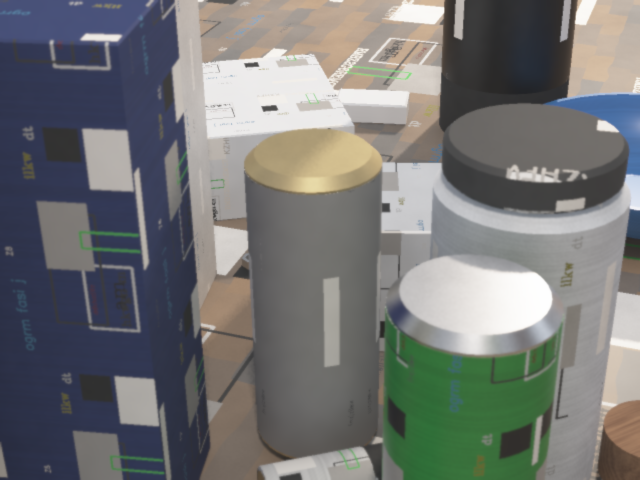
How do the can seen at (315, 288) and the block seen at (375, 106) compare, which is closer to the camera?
the can

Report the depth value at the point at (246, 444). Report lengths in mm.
470mm

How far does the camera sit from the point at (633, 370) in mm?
513mm

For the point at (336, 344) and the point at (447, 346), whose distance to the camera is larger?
the point at (336, 344)

